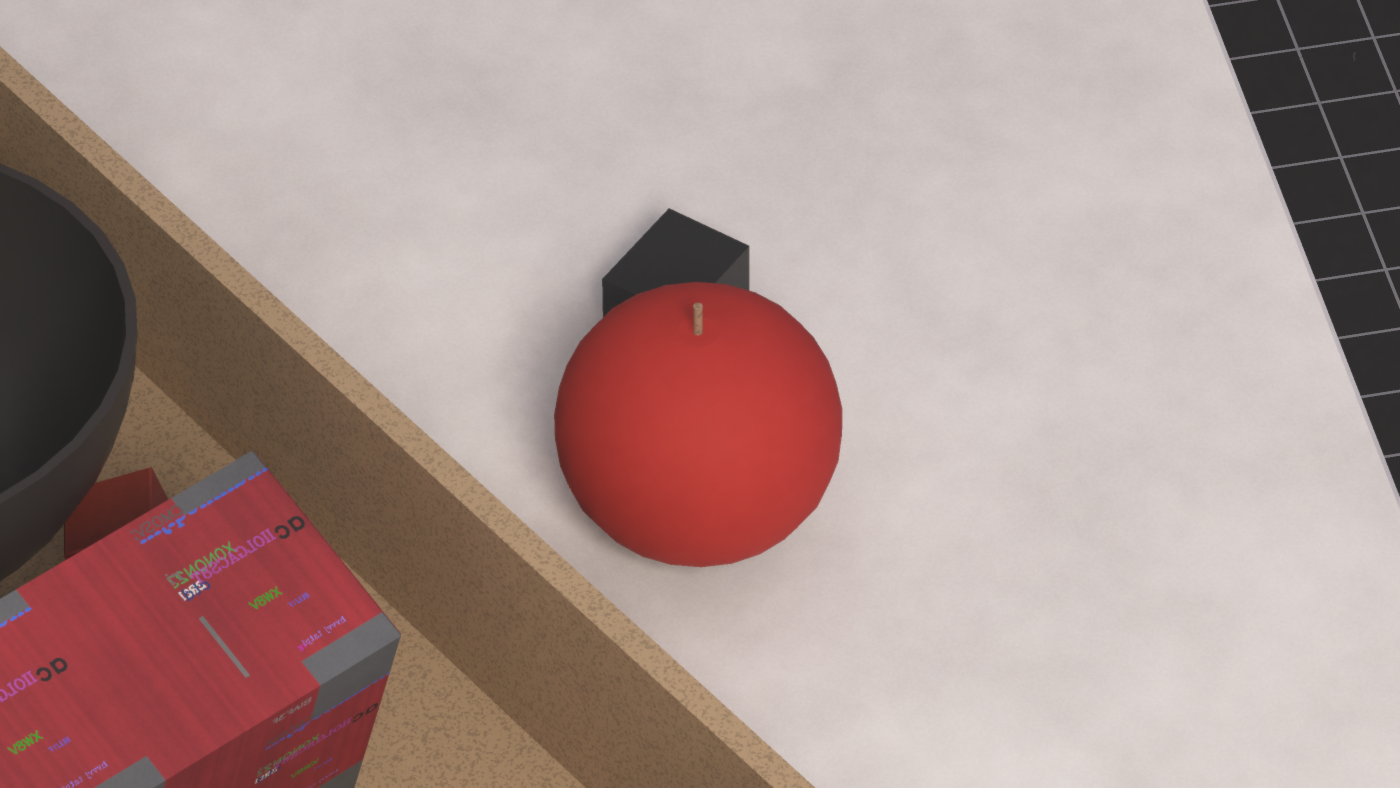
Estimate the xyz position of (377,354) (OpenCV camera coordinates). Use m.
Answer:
(-0.093, -0.011, 1.809)

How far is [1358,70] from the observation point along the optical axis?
3114mm

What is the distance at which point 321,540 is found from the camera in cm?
162.2

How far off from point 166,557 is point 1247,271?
0.378 metres

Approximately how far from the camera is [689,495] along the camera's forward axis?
5.591 ft

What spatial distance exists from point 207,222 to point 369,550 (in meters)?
0.157

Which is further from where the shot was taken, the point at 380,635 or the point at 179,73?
the point at 179,73

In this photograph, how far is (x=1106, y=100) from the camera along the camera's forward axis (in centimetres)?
188.0

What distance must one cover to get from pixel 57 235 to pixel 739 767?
252 millimetres

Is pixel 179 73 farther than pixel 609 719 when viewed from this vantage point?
Yes

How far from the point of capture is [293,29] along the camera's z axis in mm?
1902

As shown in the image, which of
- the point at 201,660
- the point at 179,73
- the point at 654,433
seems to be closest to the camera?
the point at 201,660

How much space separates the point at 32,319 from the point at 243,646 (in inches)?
6.33

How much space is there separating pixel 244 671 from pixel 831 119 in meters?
0.352

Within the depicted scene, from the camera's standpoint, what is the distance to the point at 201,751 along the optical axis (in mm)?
1585

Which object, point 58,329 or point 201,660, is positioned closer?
point 201,660

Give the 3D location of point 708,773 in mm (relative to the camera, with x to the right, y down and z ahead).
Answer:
(2, 98, 1627)

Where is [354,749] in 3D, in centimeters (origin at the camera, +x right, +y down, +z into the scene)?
(-9.2, 9.4, 166.1)

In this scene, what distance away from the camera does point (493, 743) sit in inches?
67.09

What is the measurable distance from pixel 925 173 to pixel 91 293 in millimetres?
283

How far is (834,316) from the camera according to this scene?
1819mm

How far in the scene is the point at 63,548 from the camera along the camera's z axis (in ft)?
5.752

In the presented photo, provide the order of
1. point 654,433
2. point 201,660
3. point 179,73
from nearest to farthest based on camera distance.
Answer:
point 201,660
point 654,433
point 179,73
